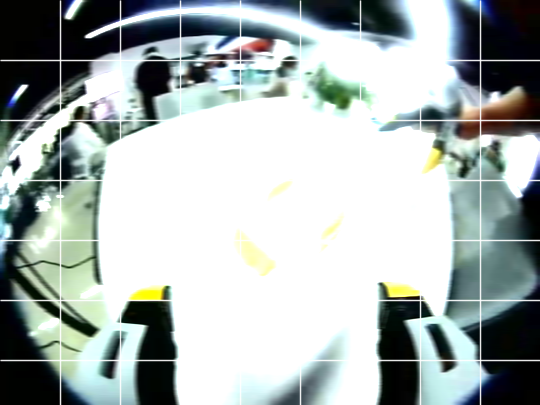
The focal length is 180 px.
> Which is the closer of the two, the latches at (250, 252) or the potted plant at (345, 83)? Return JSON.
{"value": "latches"}
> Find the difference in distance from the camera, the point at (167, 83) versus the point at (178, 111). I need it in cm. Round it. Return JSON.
{"value_cm": 74}
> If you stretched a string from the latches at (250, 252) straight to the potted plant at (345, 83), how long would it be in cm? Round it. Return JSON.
{"value_cm": 88}
